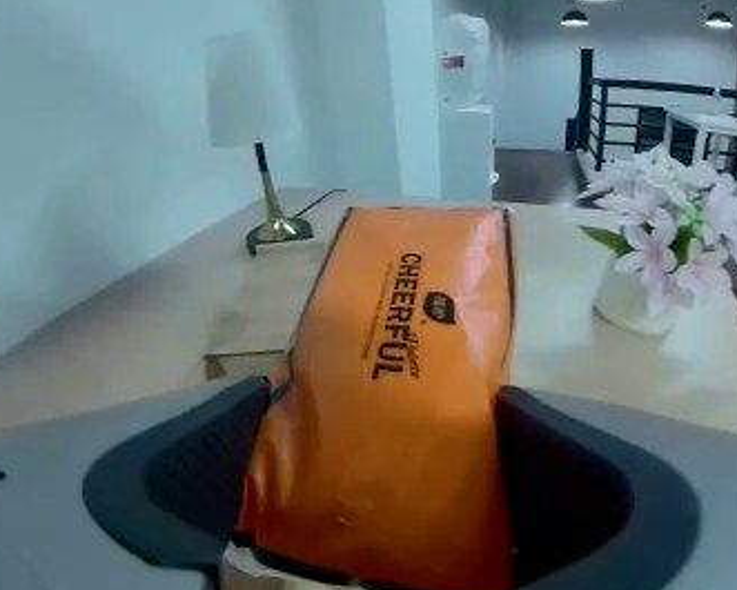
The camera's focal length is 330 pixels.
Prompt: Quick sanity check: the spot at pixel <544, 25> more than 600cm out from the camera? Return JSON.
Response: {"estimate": false}

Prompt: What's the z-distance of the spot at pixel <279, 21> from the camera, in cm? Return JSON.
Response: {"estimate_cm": 74.7}

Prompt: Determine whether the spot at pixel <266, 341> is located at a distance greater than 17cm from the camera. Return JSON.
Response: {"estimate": true}

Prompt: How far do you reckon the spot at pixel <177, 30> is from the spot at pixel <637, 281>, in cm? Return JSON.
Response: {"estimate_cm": 91.7}

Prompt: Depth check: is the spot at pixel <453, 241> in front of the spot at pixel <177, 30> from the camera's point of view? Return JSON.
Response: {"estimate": true}

